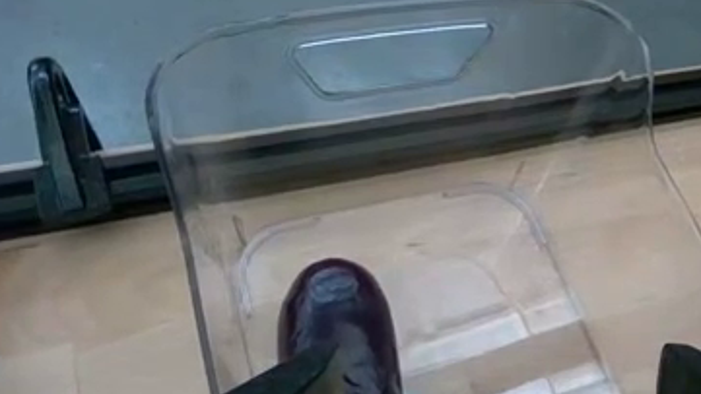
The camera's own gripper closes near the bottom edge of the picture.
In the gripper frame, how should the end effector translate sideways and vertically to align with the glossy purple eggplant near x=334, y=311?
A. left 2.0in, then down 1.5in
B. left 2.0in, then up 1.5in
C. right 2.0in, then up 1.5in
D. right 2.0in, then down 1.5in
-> A.
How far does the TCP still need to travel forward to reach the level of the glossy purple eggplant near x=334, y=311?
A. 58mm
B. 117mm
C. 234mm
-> B.
